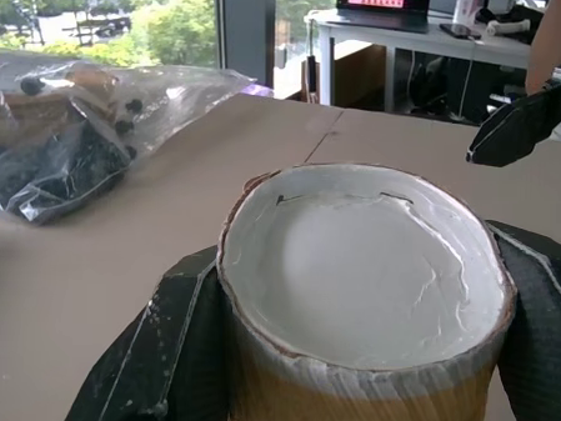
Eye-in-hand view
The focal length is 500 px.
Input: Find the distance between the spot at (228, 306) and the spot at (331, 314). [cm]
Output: Straight-line distance, the spot at (228, 306) to the spot at (331, 314): 1.7 cm.
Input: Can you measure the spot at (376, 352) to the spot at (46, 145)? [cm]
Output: The segment joining the spot at (376, 352) and the spot at (46, 145) has a length of 43.6 cm.
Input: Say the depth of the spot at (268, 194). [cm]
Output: The camera depth at the spot at (268, 194) is 10.0 cm.
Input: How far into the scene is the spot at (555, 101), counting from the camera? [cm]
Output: The spot at (555, 101) sits 22.1 cm from the camera.
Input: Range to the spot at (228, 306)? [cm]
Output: The estimated depth of the spot at (228, 306) from the camera is 7.9 cm.
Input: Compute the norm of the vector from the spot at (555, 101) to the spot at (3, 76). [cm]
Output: The distance from the spot at (555, 101) to the spot at (3, 76) is 47.2 cm.
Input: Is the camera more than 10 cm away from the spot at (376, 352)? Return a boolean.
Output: false
